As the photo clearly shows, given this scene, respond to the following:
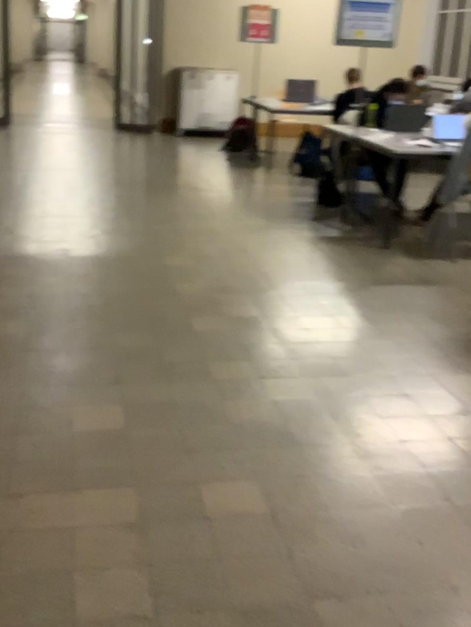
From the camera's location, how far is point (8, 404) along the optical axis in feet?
10.1

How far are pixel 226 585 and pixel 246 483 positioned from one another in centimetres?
51

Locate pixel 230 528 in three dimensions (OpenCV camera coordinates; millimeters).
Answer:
(-13, 629, 2423)

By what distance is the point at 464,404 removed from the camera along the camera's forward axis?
3.36 m

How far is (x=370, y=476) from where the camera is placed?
2.77 meters

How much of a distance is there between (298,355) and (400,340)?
23.1 inches

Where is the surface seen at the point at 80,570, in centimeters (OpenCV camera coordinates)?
(-41, 68, 220)

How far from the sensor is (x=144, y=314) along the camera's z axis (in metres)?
4.10

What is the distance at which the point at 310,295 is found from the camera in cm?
460

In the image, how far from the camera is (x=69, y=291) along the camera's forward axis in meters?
4.35

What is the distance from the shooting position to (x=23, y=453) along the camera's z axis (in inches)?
108

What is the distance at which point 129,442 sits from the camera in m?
2.87

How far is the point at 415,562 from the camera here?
7.65 ft

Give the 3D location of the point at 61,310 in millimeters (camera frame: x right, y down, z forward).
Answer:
(-876, -17, 4067)
